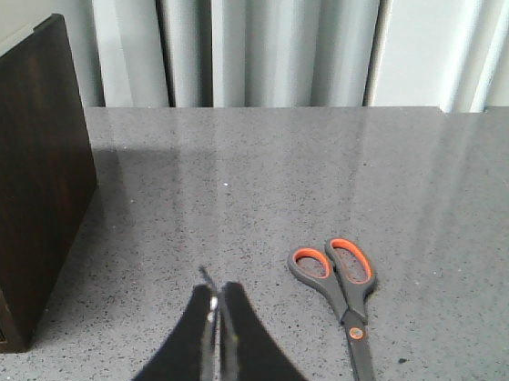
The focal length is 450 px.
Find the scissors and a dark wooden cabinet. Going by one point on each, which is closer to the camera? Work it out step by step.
Scissors: pixel (348, 300), depth: about 39.3 cm
Dark wooden cabinet: pixel (16, 167), depth: about 34.2 cm
Compare the depths: 34.2 < 39.3
Answer: dark wooden cabinet
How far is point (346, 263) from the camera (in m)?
0.442
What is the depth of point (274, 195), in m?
0.545
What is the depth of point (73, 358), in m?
0.359
